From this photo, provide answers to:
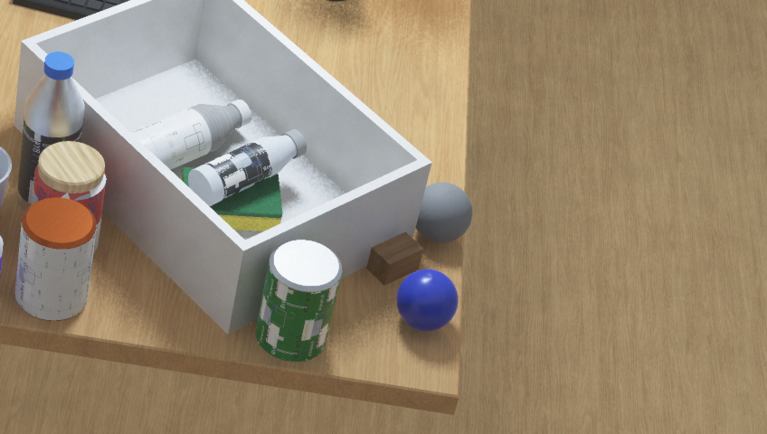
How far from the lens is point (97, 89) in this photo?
253.7 cm

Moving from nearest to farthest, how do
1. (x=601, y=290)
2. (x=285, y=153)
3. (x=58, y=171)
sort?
(x=58, y=171), (x=285, y=153), (x=601, y=290)

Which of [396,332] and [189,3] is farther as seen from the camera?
[189,3]

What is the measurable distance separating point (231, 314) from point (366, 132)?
0.27m

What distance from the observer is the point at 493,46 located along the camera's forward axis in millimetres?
4304

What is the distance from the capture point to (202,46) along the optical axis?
2.61m

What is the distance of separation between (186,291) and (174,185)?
0.405 feet

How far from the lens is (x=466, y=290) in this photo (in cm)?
378.8

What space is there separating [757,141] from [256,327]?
6.920ft

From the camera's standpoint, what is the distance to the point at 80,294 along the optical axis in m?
2.27

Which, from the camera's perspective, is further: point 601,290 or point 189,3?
point 601,290

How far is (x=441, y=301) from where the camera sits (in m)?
2.33

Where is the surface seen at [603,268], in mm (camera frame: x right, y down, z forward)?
(381, 90, 3890)

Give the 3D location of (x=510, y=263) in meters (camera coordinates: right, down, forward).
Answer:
(0.218, 0.080, 3.858)

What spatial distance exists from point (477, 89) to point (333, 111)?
1.75 metres

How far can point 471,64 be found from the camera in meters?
4.25

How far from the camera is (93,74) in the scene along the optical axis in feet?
8.26
